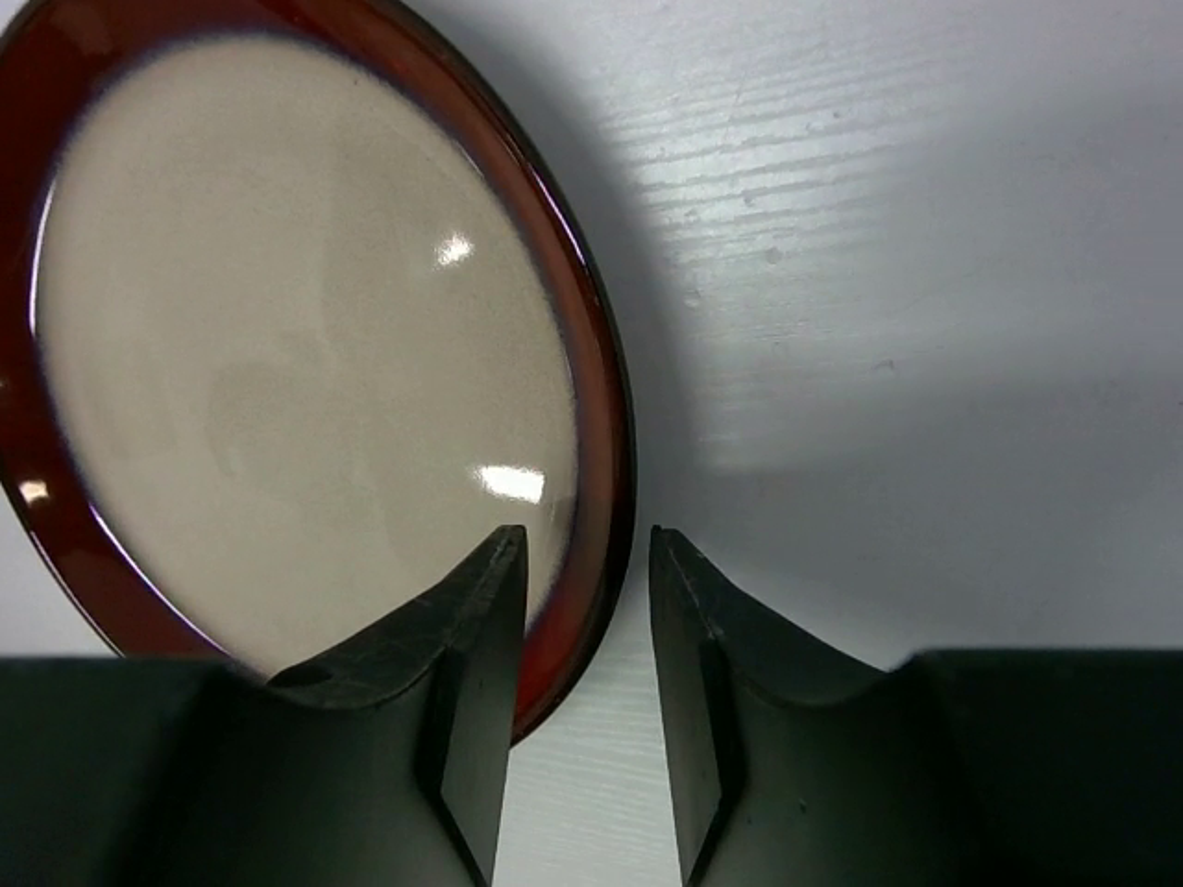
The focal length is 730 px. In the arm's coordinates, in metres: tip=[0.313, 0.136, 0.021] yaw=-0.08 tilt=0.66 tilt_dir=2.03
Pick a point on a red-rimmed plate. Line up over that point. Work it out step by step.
Red-rimmed plate: pixel (309, 352)
Where the gripper would land: (591, 536)
Error right in the picture ≈ -0.074 m
Error up in the picture ≈ 0.033 m
Picture right, in the arm's axes = (cos(yaw), sin(yaw)) = (cos(-0.08), sin(-0.08)) = (0.997, -0.080)
Picture up, in the arm's axes = (-sin(yaw), cos(yaw)) = (0.080, 0.997)
Move = error right × picture right + error up × picture up = -0.074 × (0.997, -0.080) + 0.033 × (0.080, 0.997) = (-0.071, 0.039) m
Target = tip + move = (0.313, 0.136) + (-0.071, 0.039) = (0.242, 0.175) m
Distance to move = √((-0.071)² + 0.039²) = 0.081 m
Lined up to begin with (within 0.02 m)? 0.081 ≥ 0.02, so no
